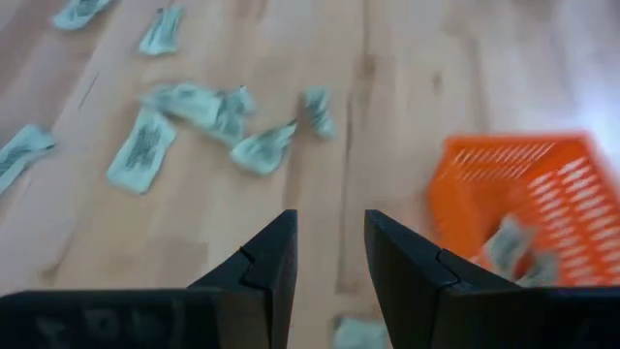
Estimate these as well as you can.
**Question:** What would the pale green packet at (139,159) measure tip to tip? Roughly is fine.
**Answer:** It's 58 mm long.

